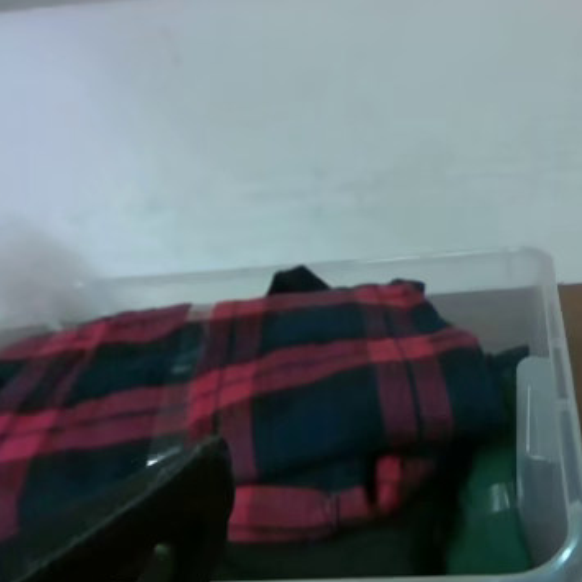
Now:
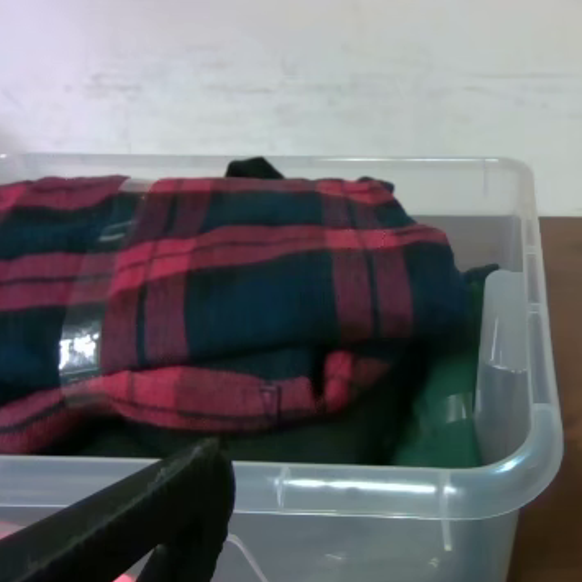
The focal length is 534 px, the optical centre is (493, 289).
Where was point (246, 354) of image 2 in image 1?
[307, 469]
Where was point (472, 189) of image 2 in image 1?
[497, 277]
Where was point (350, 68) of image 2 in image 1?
[374, 167]
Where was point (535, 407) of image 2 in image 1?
[571, 508]
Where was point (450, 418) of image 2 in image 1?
[494, 508]
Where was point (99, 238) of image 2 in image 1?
[173, 370]
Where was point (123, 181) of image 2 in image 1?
[188, 309]
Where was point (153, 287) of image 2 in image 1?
[223, 414]
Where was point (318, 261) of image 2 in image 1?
[364, 376]
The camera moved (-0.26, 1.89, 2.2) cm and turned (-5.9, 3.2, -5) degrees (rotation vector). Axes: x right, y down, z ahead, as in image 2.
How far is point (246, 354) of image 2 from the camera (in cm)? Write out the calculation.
In image 1: (307, 469)
Lens distortion: small
With the camera's turn undone = (307, 469) rotated by (5.9, -3.2, 5) degrees = (266, 395)
Disparity in y = 395 - 354 = 41 px
Pixels from centre = 395 - 289 = 106 px
Depth = (focal length * move down - pixels from centre * move ahead) / disparity = (534 * 1.89 - 106 * 2.2) / 41 = (1009.26 - 233.2) / 41 = 776.06 / 41 = 18.9 cm
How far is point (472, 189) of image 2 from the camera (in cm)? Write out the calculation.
In image 1: (497, 277)
Lens distortion: small
With the camera's turn undone = (497, 277) rotated by (5.9, -3.2, 5) degrees = (471, 221)
Disparity in y = 221 - 189 = 32 px
Pixels from centre = 221 - 289 = -68 px
Depth = (focal length * move down - pixels from centre * move ahead) / disparity = (534 * 1.89 - (-68) * 2.2) / 32 = (1009.26 - (-149.6)) / 32 = 1158.86 / 32 = 36.2 cm
